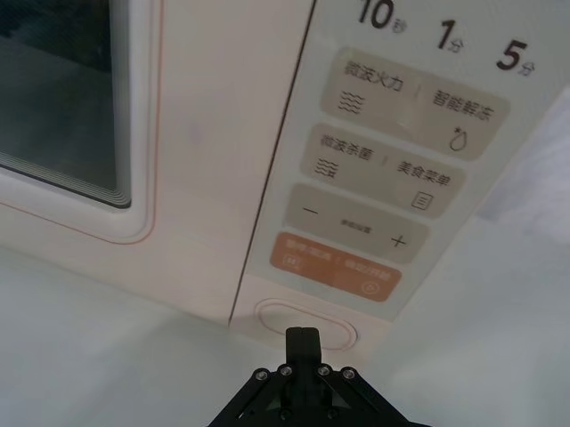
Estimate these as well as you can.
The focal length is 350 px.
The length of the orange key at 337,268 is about 0.058 m.
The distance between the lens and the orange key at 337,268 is 0.161 m.
